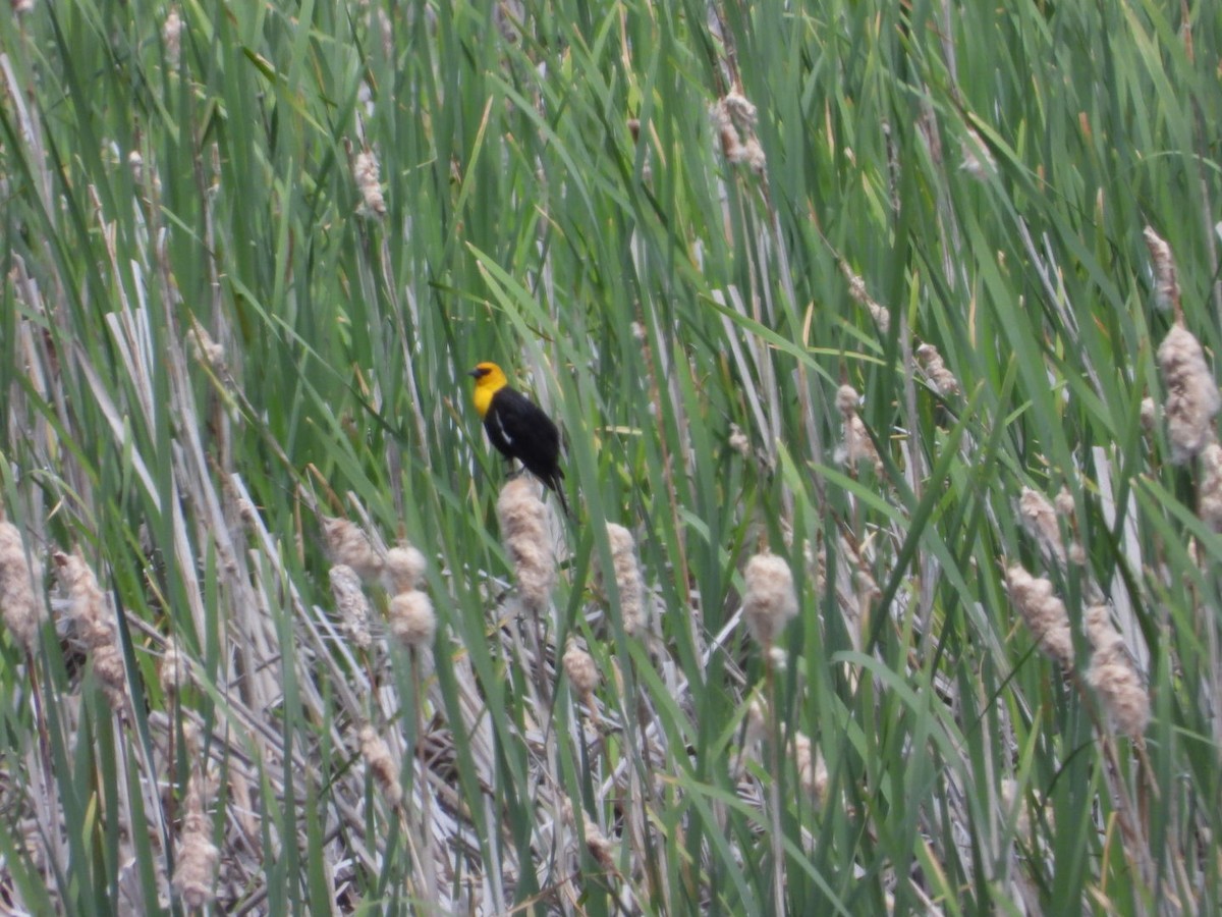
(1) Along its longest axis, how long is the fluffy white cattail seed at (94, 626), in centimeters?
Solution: That's around 16.5 centimeters.
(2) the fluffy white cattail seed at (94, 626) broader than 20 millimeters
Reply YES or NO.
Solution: YES.
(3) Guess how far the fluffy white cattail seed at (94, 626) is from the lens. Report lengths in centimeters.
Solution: Its depth is about 227.8 centimeters.
